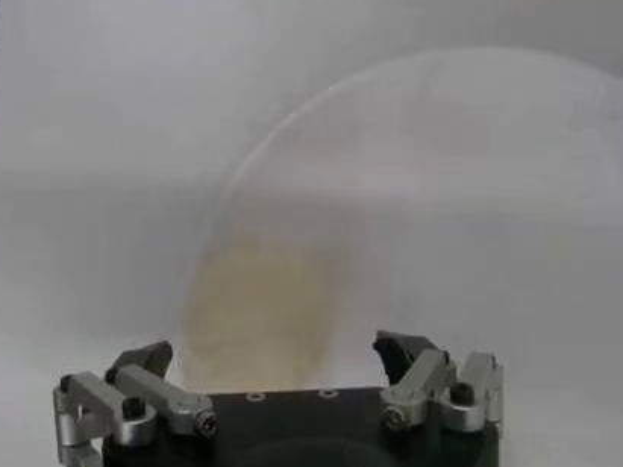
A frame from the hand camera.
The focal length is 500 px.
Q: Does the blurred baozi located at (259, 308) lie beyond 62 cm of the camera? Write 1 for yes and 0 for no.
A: 0
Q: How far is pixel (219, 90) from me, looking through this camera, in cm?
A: 29.0 cm.
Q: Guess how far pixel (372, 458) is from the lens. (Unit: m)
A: 0.136 m.
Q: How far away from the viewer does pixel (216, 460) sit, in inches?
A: 5.3 in.
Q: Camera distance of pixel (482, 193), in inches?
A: 11.6 in.
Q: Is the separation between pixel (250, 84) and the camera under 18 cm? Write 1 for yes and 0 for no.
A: 0
